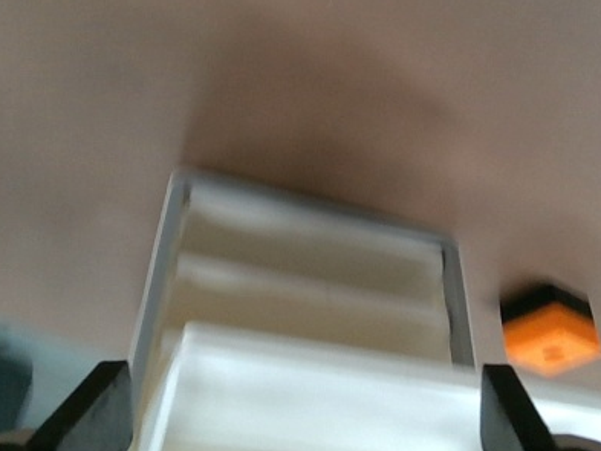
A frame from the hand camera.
Query: Which half of the photo should I crop off to keep the orange box at x=551, y=334, left or right?
1) right 2) left
Result: 2
Query: A card covers exactly one half of the image, left or right. Which half must it be if the orange box at x=551, y=334 is showing?
1) left 2) right
Result: 1
